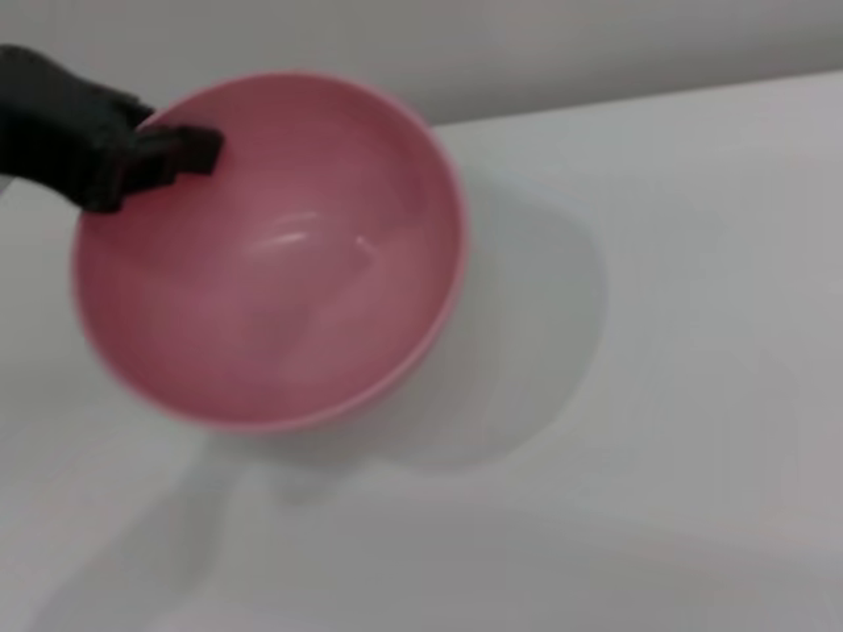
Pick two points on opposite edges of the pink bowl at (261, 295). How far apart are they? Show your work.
Physical size: about 16.9 cm
Edges: (166, 405), (386, 98)
Apparent size = sqrt((386 - 166)^2 + (405 - 98)^2) = 378 px
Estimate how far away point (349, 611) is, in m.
0.351
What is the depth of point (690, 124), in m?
0.437
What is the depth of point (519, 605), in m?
0.324
